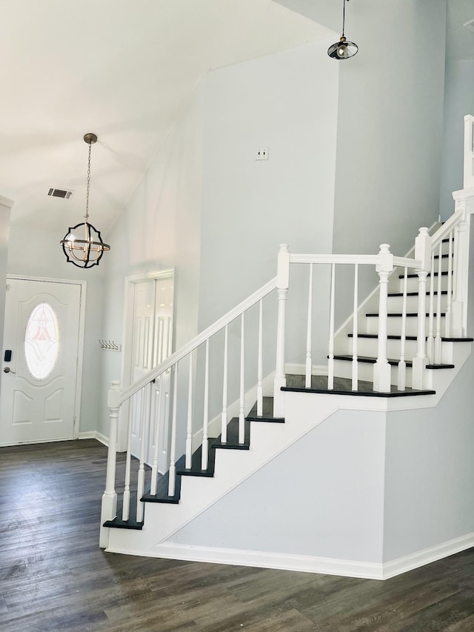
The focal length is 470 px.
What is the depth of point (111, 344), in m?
5.729
